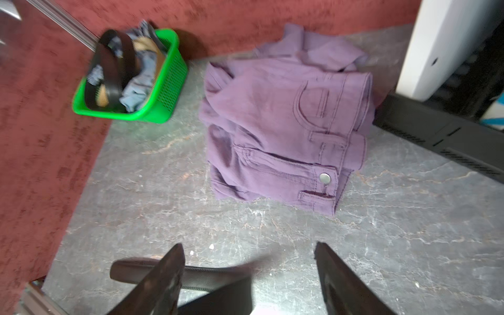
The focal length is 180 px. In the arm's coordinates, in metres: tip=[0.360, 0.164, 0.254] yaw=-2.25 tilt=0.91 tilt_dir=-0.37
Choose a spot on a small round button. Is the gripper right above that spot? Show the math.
Small round button: at (324, 177)
Spot straight below the gripper: (301, 240)
Offset right in the picture: about 0.050 m
Offset up in the picture: about 0.089 m
Picture right, in the arm's axes = (cos(yaw), sin(yaw)) = (cos(-2.25), sin(-2.25)) = (-0.628, -0.778)
Picture up, in the arm's axes = (-sin(yaw), cos(yaw)) = (0.778, -0.628)
Move = offset right * picture right + offset up * picture up = 0.050 * (-0.628, -0.778) + 0.089 * (0.778, -0.628) = (0.038, -0.095) m
New position = tip + move = (0.360, 0.164) + (0.038, -0.095) = (0.398, 0.069) m
Length of the move = sqrt(0.038^2 + (-0.095)^2) = 0.102 m
Lined up (within 0.02 m)? 0.102 >= 0.02, so no
